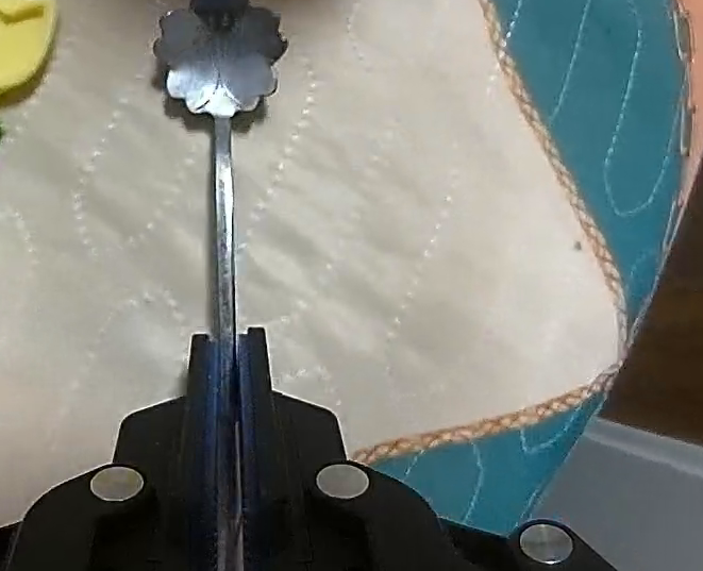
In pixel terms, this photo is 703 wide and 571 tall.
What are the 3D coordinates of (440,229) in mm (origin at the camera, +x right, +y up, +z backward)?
(21, 13, -152)

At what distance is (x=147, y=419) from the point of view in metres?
0.098

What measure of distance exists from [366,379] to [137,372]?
0.050 meters

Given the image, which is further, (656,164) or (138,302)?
(656,164)

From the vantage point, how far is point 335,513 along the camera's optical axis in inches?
3.22

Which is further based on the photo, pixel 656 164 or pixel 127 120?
pixel 656 164

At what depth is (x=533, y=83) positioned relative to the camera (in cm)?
15.9

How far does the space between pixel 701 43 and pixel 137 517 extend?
0.649 ft

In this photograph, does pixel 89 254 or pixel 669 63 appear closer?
pixel 89 254

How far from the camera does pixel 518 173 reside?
15.7cm

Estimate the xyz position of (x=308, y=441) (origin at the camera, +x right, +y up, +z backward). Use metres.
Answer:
(-0.006, -0.023, -0.096)

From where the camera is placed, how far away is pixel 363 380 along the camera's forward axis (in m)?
0.147

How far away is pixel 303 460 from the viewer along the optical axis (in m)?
0.092

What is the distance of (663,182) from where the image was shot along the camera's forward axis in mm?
170

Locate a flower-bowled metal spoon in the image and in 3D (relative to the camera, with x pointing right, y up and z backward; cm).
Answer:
(223, 47), at (-2.7, 5.3, -13.6)

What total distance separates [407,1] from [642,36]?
74mm

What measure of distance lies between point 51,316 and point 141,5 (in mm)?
74

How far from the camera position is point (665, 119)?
170 millimetres
